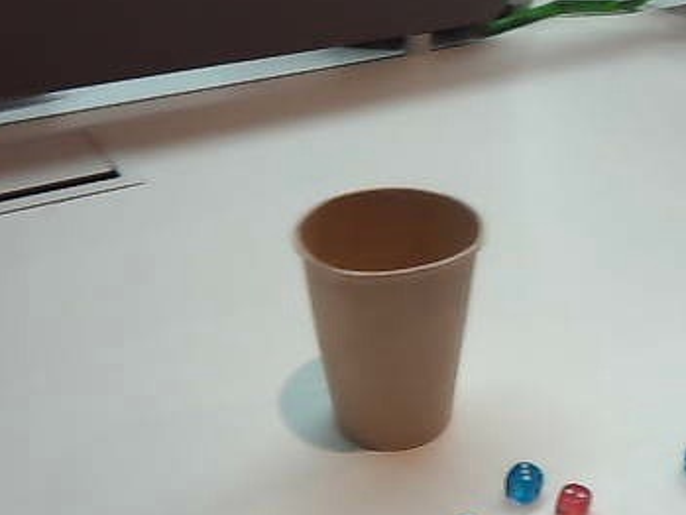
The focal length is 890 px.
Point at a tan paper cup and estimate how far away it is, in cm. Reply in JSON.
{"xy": [388, 252], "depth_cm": 39.1}
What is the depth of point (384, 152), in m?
0.650
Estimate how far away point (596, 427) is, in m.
0.396
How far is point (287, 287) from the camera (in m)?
0.492
